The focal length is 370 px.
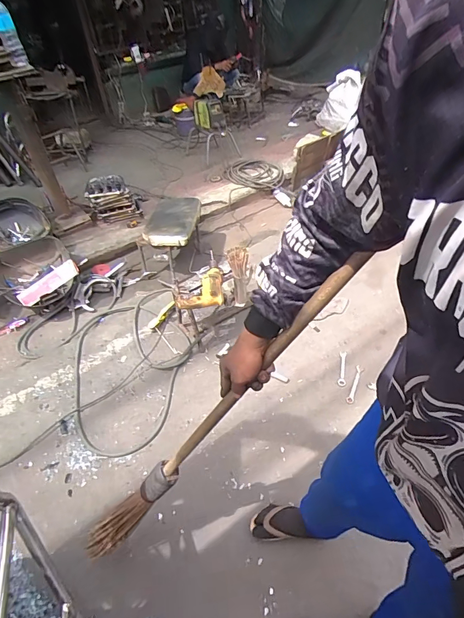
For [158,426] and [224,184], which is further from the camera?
[224,184]

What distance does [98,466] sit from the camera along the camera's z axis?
123.0cm

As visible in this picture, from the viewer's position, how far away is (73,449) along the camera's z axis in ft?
4.152

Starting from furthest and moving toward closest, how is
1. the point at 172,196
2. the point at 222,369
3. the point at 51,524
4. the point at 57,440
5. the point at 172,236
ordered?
1. the point at 172,196
2. the point at 172,236
3. the point at 57,440
4. the point at 51,524
5. the point at 222,369

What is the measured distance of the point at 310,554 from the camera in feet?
3.420

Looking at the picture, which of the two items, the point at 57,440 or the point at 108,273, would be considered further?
the point at 108,273

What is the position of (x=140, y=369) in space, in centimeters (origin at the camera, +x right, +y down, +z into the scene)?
(-37.9, 25.0, 151.1)

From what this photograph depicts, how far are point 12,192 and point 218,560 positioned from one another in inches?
93.38

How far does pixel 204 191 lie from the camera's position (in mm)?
2511

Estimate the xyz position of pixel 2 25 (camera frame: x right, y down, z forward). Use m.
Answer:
(-0.847, -1.045, 1.350)

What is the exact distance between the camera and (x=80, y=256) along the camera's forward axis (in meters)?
1.958

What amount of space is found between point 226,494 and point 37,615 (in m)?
0.567

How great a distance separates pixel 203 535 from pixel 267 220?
188.3 cm

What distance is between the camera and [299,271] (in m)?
0.456

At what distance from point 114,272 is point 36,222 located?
458 millimetres

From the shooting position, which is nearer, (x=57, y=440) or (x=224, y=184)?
(x=57, y=440)

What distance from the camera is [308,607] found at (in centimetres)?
95.5

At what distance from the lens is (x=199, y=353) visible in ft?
5.159

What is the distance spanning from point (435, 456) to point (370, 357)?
1298 millimetres

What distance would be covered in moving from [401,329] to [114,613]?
4.855 ft

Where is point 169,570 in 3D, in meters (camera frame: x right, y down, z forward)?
(-0.173, 0.721, 1.008)

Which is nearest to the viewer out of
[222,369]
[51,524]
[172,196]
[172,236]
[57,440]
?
[222,369]

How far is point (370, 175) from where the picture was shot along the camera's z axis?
289 mm
